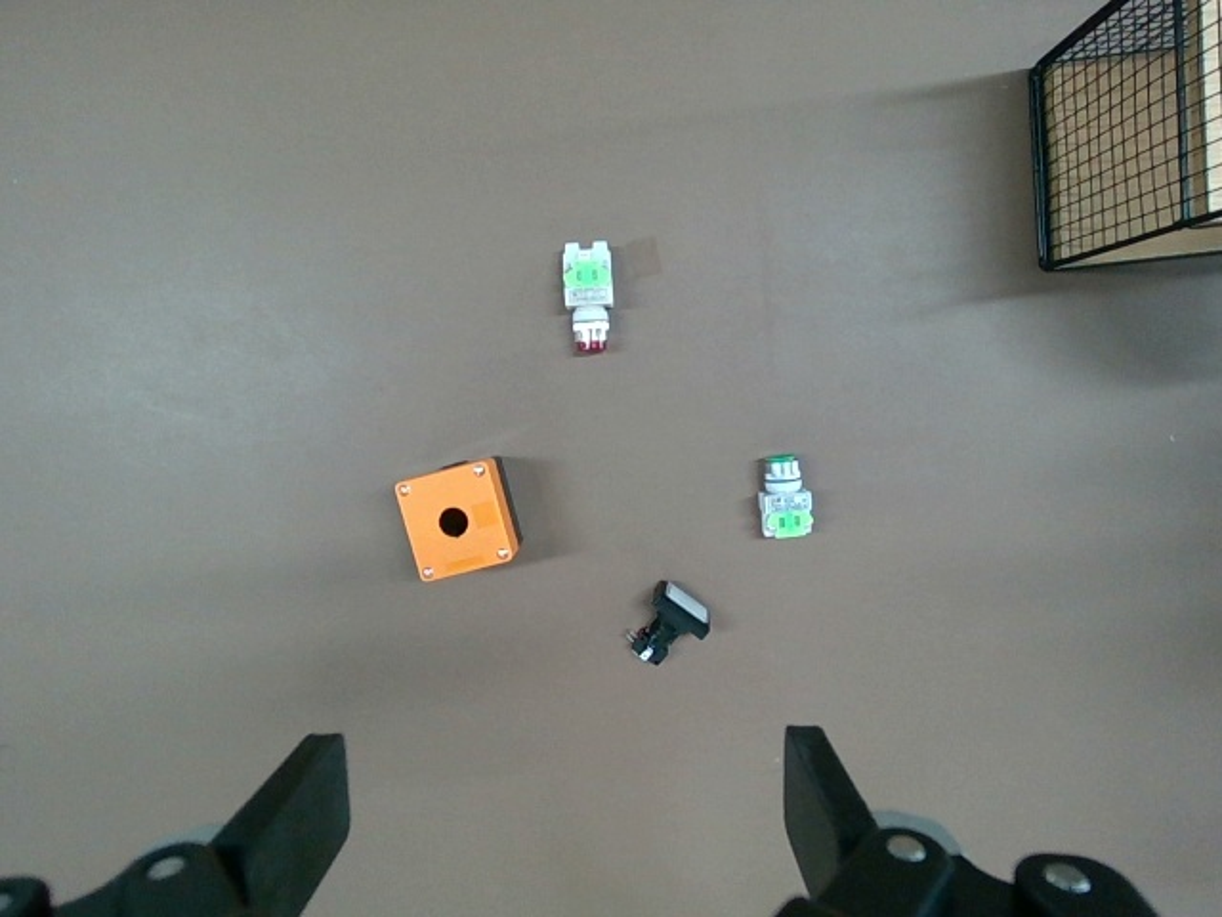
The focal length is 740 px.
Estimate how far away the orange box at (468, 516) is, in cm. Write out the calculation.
Real size ≈ 7.9 cm
Opposite edges: (406, 533), (511, 505)
Apparent size = √((511 - 406)² + (533 - 505)²) = 109 px
Distance from the camera = focal length × real size / apparent size = 740 × 7.9 / 109 = 53.6 cm
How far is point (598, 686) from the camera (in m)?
0.62
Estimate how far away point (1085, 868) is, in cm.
9.6
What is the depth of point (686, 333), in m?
0.59
